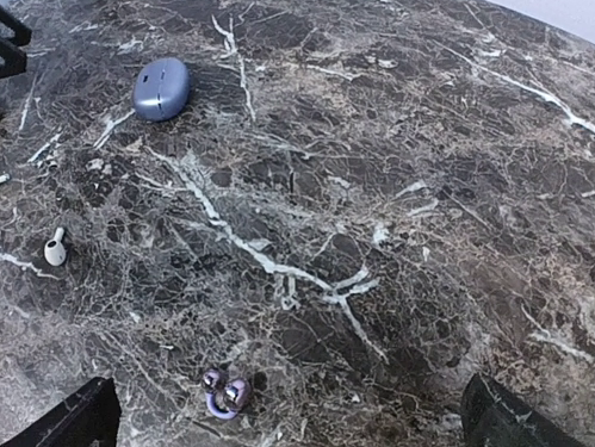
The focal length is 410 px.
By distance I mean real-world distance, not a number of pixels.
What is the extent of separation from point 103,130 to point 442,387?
318 millimetres

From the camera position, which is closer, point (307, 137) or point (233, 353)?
point (233, 353)

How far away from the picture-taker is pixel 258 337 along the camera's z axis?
224 millimetres

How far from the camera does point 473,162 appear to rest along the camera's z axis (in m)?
0.27

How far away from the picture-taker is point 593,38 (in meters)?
0.35

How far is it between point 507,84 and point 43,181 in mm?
403

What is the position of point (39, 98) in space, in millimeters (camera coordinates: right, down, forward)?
(-267, -126, 350)

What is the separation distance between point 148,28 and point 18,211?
0.786 ft

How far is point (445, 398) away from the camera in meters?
0.20

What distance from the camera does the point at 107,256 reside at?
25.5 centimetres

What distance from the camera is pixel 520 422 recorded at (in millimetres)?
70

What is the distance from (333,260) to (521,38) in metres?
0.30

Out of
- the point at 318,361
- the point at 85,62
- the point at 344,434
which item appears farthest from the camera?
the point at 85,62

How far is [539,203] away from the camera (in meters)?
0.25

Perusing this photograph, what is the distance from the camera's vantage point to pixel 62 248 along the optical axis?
0.25 meters

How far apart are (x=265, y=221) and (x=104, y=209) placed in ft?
0.40

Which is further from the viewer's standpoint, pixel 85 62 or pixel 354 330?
pixel 85 62

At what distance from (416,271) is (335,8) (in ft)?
0.93

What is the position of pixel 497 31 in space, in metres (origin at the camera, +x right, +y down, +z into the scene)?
(0.203, -0.189, 0.345)

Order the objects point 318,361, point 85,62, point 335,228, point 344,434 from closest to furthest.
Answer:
point 344,434
point 318,361
point 335,228
point 85,62

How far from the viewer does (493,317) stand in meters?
0.22

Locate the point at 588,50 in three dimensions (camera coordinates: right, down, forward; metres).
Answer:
(0.309, -0.177, 0.328)
